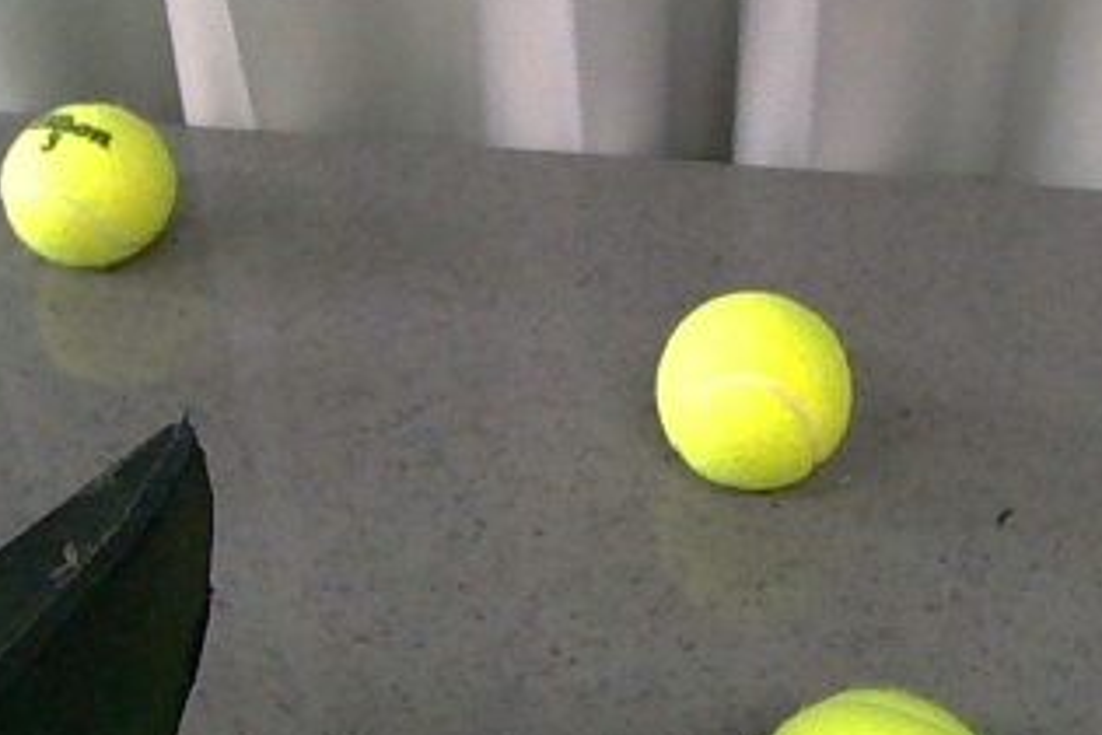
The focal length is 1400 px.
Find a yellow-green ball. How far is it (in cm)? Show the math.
Pixel: (750, 379)
Endpoints: (753, 292), (753, 488)
Apparent span = 488 - 292 = 196 px
True span ≈ 6.5 cm
Distance from the camera = focal length · true span / apparent span = 1400 · 6.5 / 196 = 46.4 cm
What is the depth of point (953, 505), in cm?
47.8
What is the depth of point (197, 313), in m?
0.57
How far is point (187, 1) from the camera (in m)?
0.66
